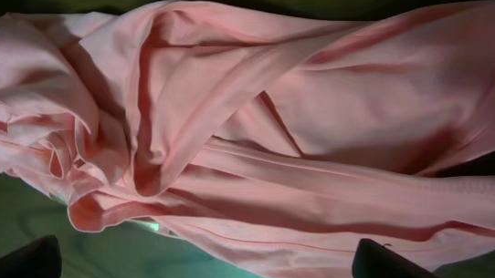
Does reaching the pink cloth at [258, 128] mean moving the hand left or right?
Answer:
Right
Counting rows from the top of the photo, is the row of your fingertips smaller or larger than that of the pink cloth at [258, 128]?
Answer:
Larger
